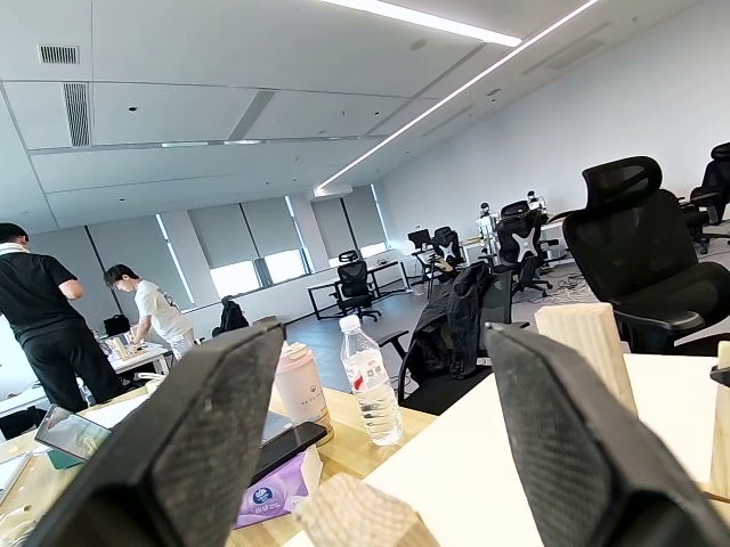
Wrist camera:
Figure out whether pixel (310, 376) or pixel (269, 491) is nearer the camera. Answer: pixel (269, 491)
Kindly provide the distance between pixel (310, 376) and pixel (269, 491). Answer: 20.4 cm
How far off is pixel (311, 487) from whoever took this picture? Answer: 51.4 cm
